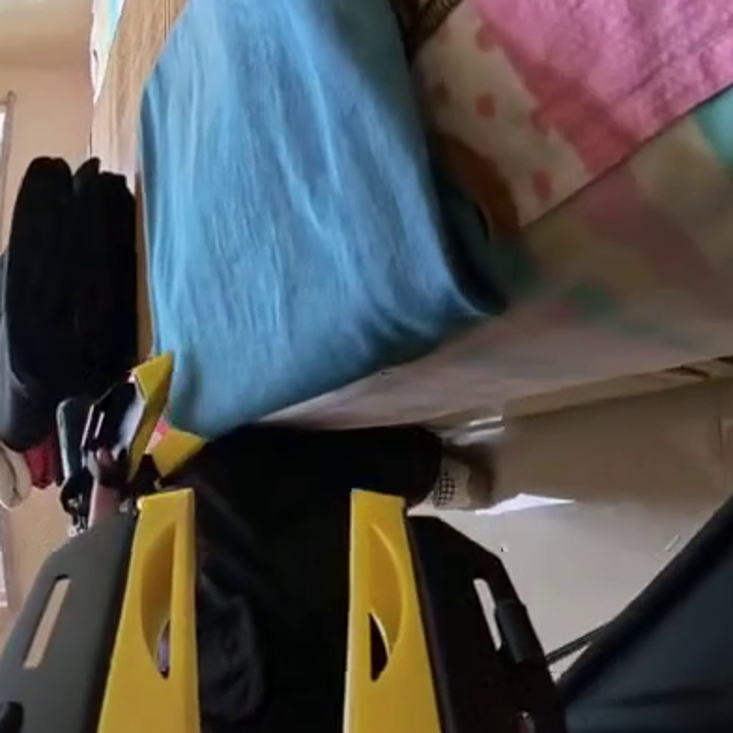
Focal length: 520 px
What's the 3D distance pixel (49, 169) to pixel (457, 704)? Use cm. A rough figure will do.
Roughly 83 centimeters in a straight line.
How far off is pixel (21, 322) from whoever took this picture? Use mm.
It's about 566 millimeters away.
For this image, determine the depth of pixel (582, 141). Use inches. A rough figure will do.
Roughly 6 inches.
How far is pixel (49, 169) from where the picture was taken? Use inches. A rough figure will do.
Maybe 26 inches.
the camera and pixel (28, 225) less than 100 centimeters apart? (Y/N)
Y
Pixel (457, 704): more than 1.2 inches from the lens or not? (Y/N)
Y
